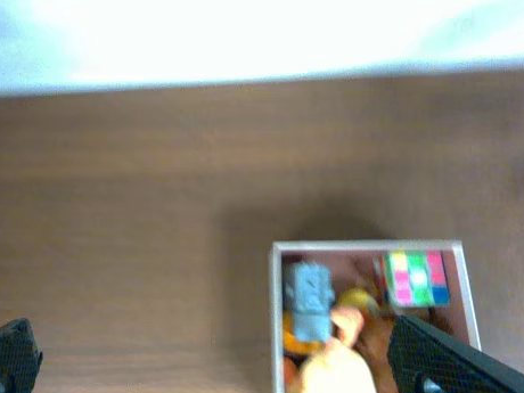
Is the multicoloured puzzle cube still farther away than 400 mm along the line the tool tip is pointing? no
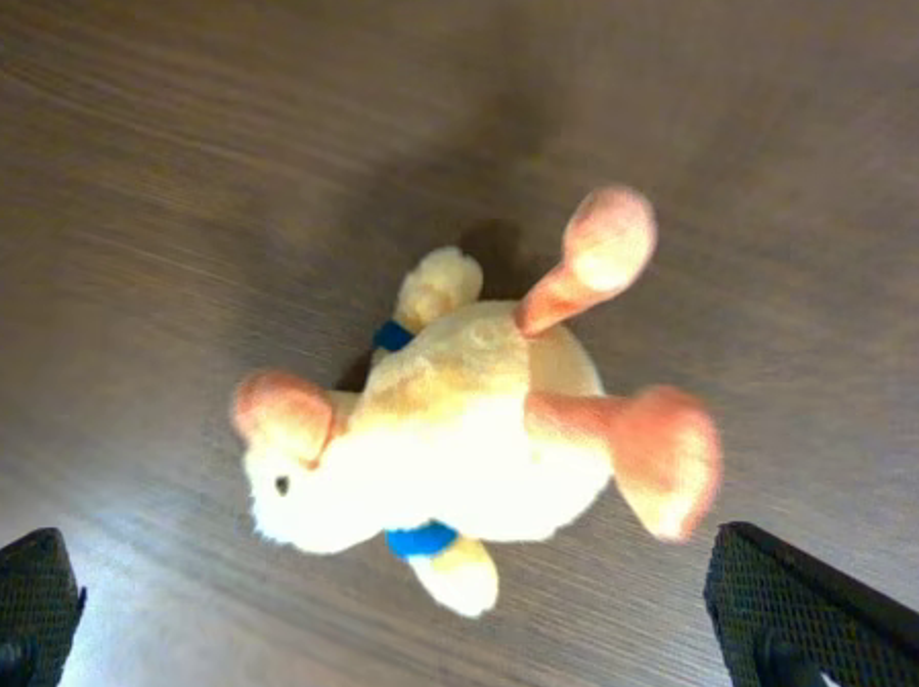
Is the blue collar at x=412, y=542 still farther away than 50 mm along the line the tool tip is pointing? yes
